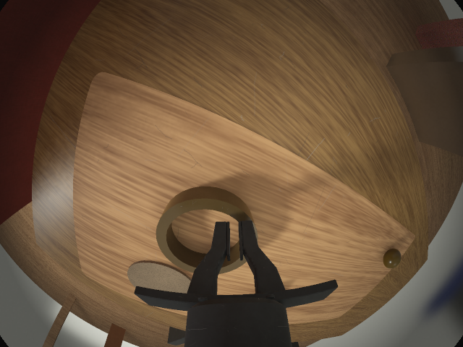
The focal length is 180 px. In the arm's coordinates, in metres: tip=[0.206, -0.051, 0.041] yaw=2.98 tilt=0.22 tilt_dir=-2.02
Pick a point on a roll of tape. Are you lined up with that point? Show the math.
Roll of tape: pixel (200, 202)
Where the gripper would land: (231, 207)
Offset right in the picture ≈ -0.026 m
Offset up in the picture ≈ 0.020 m
Picture right, in the arm's axes = (cos(yaw), sin(yaw)) = (cos(2.98), sin(2.98)) = (-0.987, 0.161)
Picture up, in the arm's axes = (-sin(yaw), cos(yaw)) = (-0.161, -0.987)
Move = offset right * picture right + offset up * picture up = -0.026 * (-0.987, 0.161) + 0.020 * (-0.161, -0.987) = (0.022, -0.024) m
New position = tip + move = (0.206, -0.051) + (0.022, -0.024) = (0.228, -0.075) m
Distance to move = sqrt(0.022^2 + (-0.024)^2) = 0.033 m
Lined up (within 0.02 m)? 0.033 >= 0.02, so no
